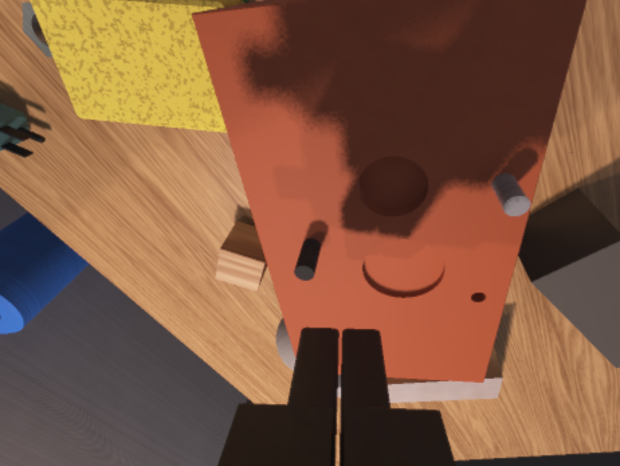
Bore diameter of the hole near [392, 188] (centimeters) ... 2.8
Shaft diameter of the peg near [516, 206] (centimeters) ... 0.8
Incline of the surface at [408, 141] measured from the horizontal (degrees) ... 0
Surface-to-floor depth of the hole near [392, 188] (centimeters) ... 0.6
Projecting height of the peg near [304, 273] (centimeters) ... 1.8
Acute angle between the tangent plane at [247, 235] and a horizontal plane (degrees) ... 90
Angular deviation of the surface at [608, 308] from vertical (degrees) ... 90
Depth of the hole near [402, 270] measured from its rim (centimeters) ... 0.3
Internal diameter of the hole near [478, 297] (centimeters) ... 0.7
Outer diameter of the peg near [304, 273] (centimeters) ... 0.9
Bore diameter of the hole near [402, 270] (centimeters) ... 3.8
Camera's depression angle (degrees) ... 50
